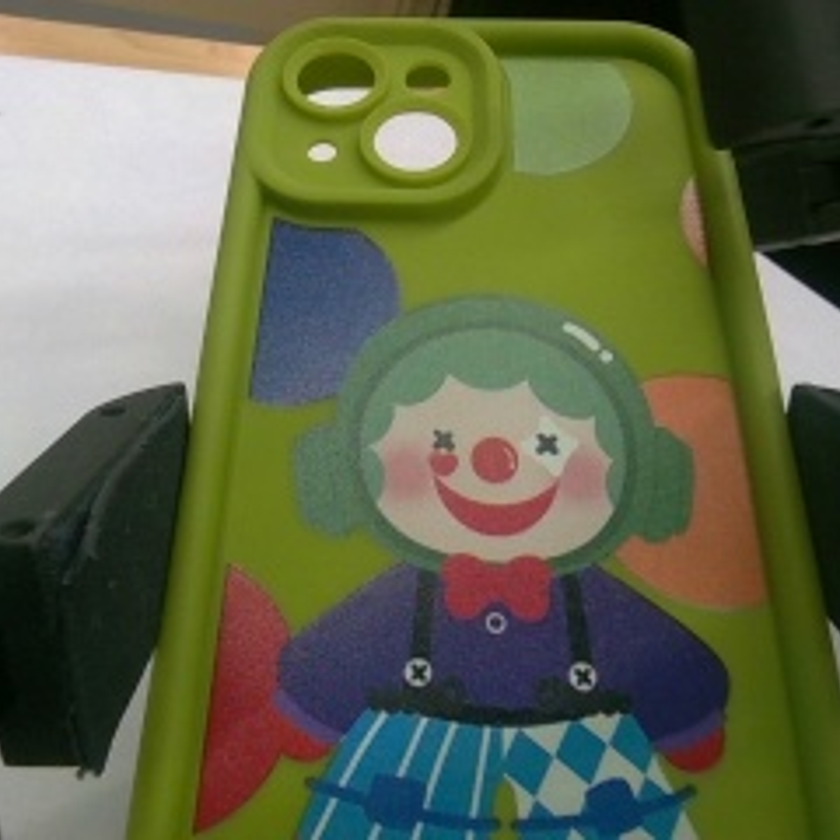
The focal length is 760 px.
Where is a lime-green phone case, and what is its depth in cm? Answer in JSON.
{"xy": [495, 635], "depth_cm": 7.8}
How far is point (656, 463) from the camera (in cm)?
8.5
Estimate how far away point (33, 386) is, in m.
0.183
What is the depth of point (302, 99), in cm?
10.7
